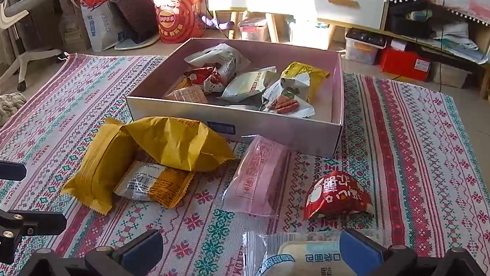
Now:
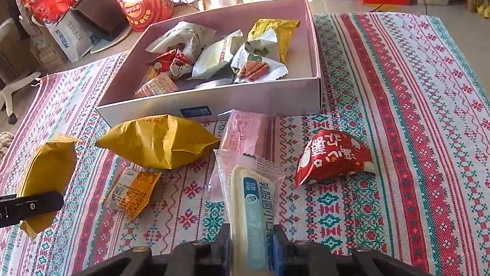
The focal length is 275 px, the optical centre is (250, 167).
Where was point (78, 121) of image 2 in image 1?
[99, 105]
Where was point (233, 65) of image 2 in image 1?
[264, 96]
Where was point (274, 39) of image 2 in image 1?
[307, 83]
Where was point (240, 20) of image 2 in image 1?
[276, 58]
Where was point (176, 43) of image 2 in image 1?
[214, 62]
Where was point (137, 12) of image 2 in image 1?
[170, 24]
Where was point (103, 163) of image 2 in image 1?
hidden
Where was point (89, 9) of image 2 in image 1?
[126, 5]
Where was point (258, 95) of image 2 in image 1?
[283, 128]
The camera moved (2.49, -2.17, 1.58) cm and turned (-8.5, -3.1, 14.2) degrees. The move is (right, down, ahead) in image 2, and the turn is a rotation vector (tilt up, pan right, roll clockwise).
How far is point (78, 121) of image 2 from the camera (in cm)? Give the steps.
Same point in image 1: (99, 105)
Lens distortion: too large to triangulate
Depth ≈ 35.9 cm
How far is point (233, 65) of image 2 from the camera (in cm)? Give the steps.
Same point in image 1: (264, 96)
Lens distortion: too large to triangulate
Depth ≈ 27.9 cm
